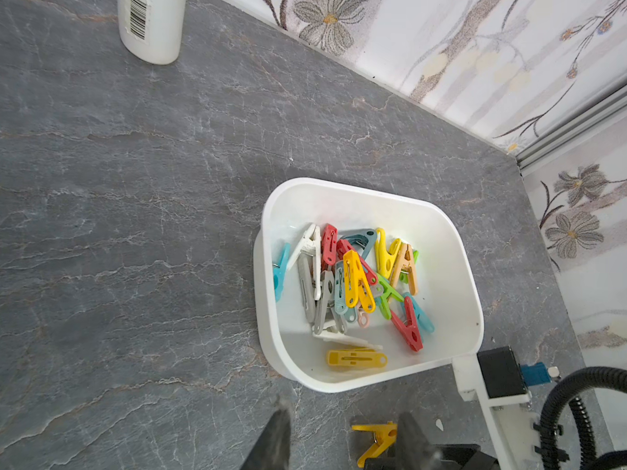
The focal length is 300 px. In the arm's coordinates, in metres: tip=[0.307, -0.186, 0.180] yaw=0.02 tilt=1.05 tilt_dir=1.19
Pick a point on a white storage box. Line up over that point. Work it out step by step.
White storage box: at (456, 275)
Spot straight below the gripper: (211, 416)
Gap right in the image: about 0.235 m
Gap up in the image: about 0.135 m
Image right, in the arm's axes = (cos(yaw), sin(yaw)) = (cos(0.02), sin(0.02)) = (1.000, 0.020)
Image up, in the arm's axes = (-sin(yaw), cos(yaw)) = (-0.020, 1.000)
Move = gap right * image right + gap up * image up = 0.235 * (1.000, 0.020) + 0.135 * (-0.020, 1.000) = (0.232, 0.140) m
New position = tip + move = (0.307, -0.186) + (0.232, 0.140) = (0.539, -0.046) m
Distance to move = sqrt(0.232^2 + 0.140^2) = 0.271 m
Already lined up (within 0.02 m)? 0.271 >= 0.02, so no
